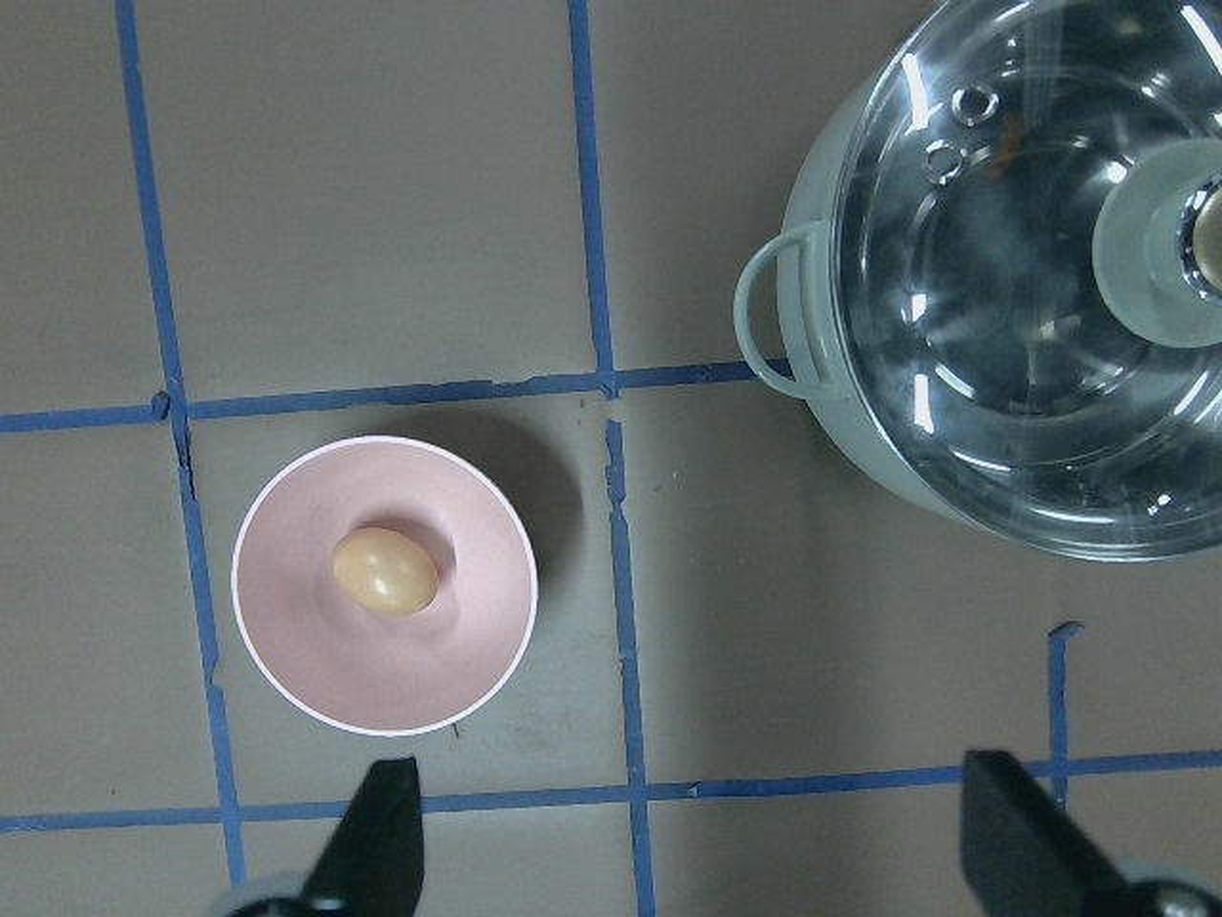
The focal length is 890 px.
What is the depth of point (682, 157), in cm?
46.4
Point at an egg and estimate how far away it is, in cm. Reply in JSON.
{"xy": [388, 572], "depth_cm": 45.7}
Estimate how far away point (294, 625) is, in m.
0.460
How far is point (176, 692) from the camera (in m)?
0.508
